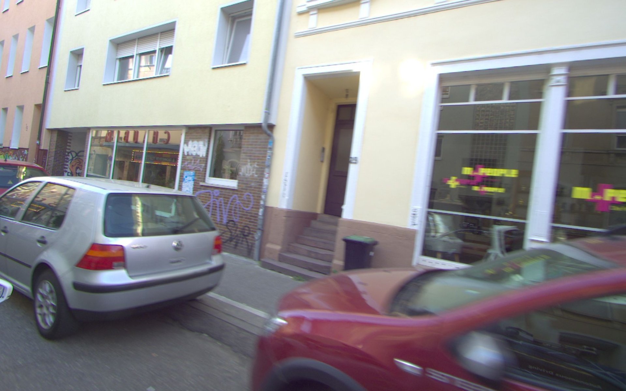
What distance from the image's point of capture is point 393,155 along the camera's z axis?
5481 millimetres

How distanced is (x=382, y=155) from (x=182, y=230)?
3.56m

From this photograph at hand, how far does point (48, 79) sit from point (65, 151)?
2.76 meters

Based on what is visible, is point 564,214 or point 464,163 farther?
point 464,163

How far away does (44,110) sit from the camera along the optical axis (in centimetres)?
1251

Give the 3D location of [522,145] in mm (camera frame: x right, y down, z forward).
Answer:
(5499, -1503, 8509)

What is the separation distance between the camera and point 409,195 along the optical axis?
5.30 m

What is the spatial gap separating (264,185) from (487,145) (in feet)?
21.2

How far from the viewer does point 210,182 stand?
7.91 metres

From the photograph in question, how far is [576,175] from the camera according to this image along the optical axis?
8.02 m

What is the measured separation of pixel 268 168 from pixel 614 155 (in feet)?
28.7

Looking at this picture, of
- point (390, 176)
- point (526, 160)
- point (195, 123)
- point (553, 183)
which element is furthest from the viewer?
point (526, 160)

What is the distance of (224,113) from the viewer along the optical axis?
7452 mm

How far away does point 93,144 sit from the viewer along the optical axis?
11.0 meters

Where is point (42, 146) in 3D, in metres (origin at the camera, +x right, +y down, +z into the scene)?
(-10.53, -2.17, 12.48)

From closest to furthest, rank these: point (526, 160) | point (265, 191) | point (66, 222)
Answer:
point (66, 222) → point (265, 191) → point (526, 160)

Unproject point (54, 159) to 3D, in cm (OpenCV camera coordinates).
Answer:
(-994, -164, 1233)

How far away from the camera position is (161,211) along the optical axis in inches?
131

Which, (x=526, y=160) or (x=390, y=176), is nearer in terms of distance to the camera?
(x=390, y=176)

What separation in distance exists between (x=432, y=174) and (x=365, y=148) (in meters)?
1.23

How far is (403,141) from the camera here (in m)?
5.41

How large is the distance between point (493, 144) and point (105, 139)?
41.1 ft

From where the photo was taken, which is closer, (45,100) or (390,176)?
(390,176)
